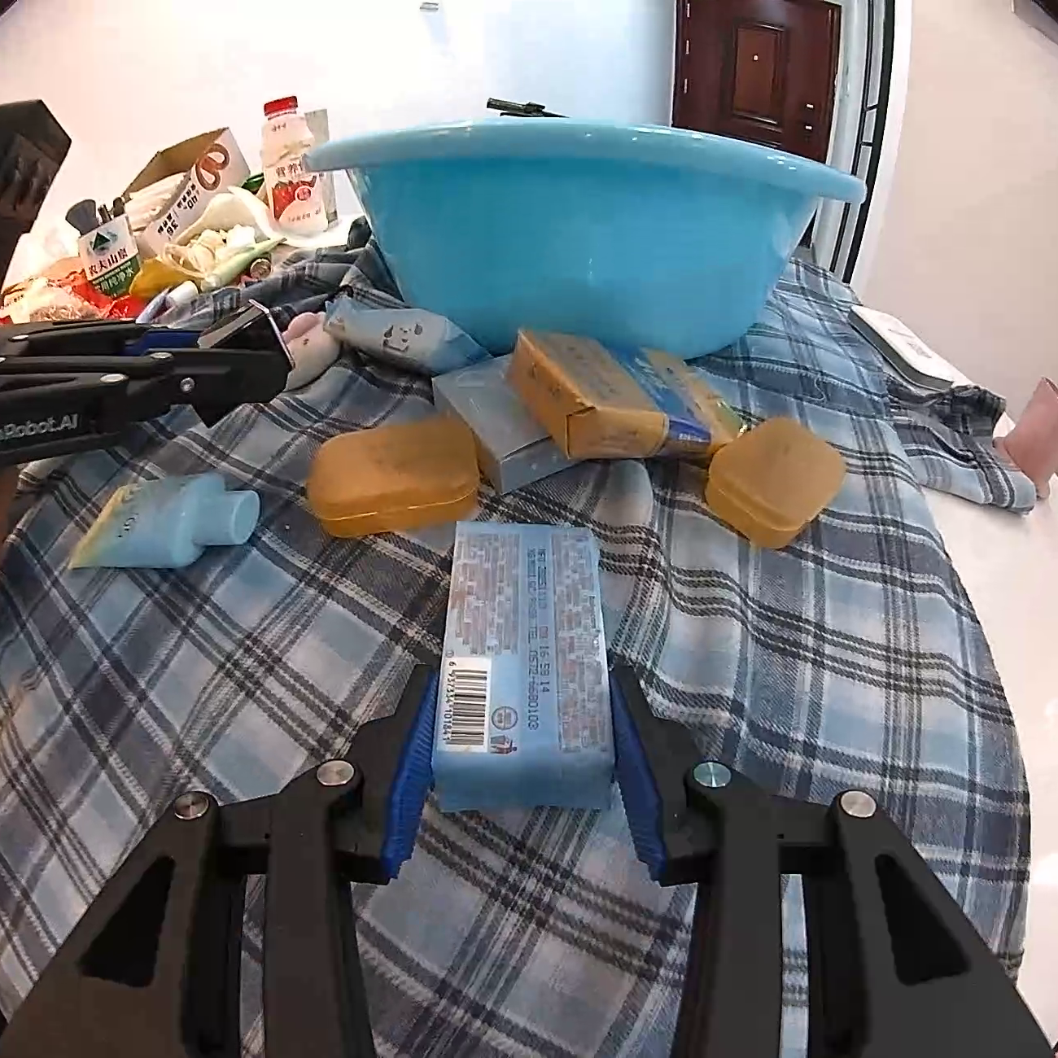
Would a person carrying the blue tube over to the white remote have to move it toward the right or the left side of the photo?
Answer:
right
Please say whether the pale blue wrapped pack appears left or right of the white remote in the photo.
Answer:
left
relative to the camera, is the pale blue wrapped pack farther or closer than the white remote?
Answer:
closer
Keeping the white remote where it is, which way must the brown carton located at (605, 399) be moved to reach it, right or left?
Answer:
right
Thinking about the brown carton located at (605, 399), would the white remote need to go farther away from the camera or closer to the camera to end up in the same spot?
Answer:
closer
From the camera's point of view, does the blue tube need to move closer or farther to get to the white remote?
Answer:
farther
